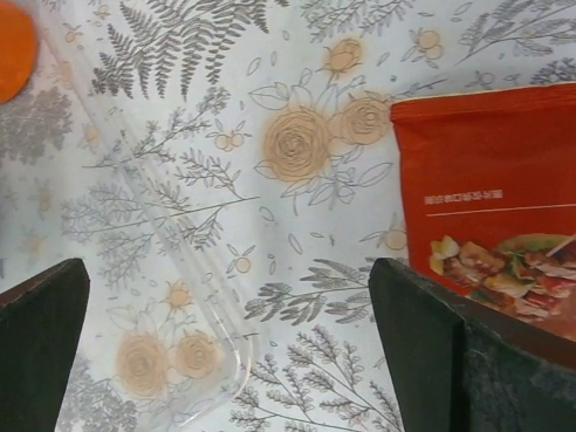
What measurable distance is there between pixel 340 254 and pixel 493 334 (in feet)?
0.629

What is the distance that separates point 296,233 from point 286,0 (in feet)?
0.460

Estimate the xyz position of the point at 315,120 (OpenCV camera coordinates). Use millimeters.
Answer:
(15, -55, 293)

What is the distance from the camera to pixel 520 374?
0.257 ft

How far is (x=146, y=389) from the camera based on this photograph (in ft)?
1.048

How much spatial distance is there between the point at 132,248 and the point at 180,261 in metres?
0.039

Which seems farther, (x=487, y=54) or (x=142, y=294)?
(x=142, y=294)

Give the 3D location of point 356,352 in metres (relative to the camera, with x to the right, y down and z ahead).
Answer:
(0.036, 0.073, 0.277)

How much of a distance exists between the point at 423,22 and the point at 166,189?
0.179m

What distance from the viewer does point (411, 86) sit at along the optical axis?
276mm

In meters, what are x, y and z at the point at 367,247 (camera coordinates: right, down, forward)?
(0.041, 0.017, 0.279)

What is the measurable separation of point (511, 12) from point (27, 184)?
1.099ft

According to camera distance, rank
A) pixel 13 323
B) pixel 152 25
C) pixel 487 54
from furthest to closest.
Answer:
pixel 152 25 → pixel 487 54 → pixel 13 323

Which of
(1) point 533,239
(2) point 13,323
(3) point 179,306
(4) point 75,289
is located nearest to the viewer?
(2) point 13,323

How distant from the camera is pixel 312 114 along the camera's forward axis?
29.4 cm

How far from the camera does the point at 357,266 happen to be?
28.0cm

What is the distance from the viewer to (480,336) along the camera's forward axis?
0.091 metres

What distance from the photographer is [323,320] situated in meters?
0.284

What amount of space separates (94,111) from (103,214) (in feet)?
0.247

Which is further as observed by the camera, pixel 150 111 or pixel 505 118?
pixel 150 111

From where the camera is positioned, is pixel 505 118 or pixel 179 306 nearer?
pixel 505 118

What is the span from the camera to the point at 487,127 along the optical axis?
9.81 inches

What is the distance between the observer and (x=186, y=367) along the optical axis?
12.24 inches
